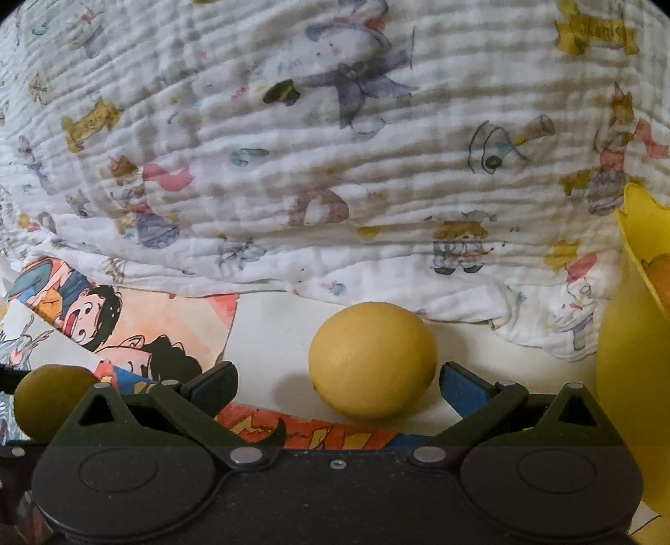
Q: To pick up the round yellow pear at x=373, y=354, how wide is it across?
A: approx. 5.6 cm
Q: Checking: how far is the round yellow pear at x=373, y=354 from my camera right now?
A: approx. 12.7 cm
